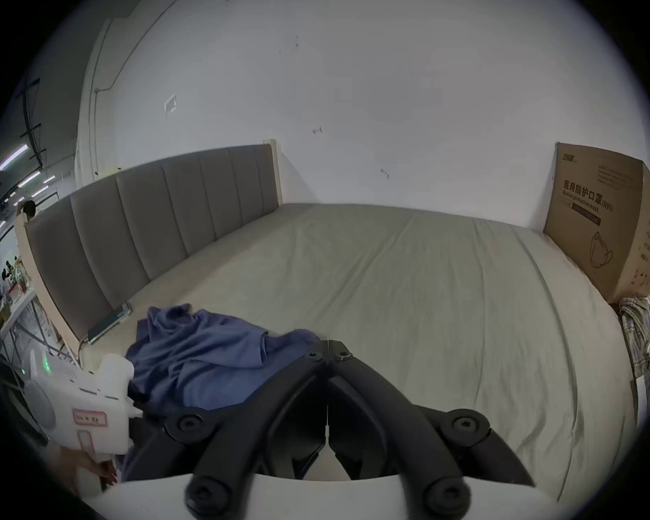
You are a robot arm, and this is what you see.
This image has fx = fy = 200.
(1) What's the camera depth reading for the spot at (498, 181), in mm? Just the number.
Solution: 650
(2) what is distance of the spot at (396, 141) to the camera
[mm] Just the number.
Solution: 771
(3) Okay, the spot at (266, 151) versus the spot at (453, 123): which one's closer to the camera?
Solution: spot at (453, 123)
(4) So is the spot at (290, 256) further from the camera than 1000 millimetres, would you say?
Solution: no
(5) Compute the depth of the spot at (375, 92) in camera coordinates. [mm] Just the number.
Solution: 680
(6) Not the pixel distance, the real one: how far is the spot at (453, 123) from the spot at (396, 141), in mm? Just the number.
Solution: 288
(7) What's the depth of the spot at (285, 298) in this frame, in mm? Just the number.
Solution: 390
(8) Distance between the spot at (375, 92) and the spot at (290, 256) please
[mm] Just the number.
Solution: 828
